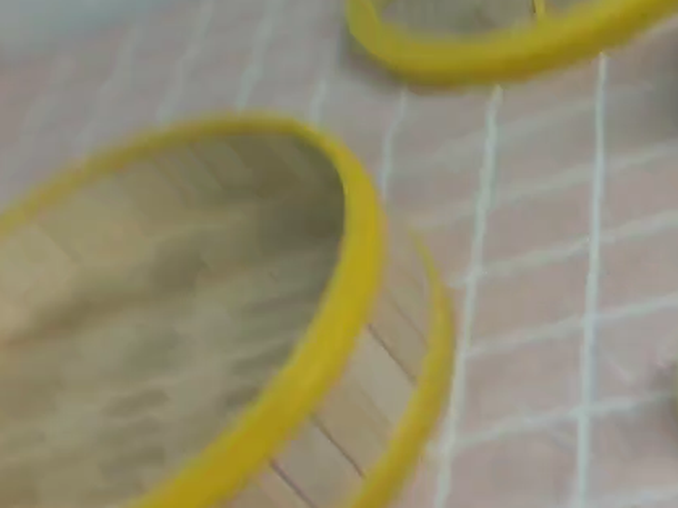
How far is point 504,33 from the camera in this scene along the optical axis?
605mm

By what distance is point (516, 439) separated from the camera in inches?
18.10

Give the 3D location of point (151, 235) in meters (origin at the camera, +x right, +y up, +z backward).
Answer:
(-0.075, 0.008, -0.609)

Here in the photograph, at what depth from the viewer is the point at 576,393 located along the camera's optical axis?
1.507 ft

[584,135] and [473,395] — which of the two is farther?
[584,135]

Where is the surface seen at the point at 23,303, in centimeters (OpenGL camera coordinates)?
(-12.5, -1.9, -60.9)

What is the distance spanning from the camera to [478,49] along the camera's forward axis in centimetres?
60.9

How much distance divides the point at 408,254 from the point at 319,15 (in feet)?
0.896

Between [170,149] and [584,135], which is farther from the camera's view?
[170,149]

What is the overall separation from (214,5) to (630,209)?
37.5 cm

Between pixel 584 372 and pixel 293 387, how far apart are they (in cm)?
9.5

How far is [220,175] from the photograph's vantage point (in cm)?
59.6

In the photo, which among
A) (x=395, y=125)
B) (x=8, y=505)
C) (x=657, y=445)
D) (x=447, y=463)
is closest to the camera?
(x=657, y=445)

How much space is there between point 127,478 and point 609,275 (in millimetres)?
174

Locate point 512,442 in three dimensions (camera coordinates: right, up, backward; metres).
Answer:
(0.054, -0.059, -0.460)

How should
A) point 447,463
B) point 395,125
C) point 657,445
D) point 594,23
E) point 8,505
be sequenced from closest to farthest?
1. point 657,445
2. point 447,463
3. point 8,505
4. point 594,23
5. point 395,125

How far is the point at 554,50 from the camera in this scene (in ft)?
1.930

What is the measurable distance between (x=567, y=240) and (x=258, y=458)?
146 mm

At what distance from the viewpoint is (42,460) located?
1.754 feet

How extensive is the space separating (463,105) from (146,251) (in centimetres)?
14.3

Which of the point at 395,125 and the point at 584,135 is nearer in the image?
the point at 584,135

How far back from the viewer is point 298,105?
2.260 feet

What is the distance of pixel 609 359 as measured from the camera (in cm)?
46.3
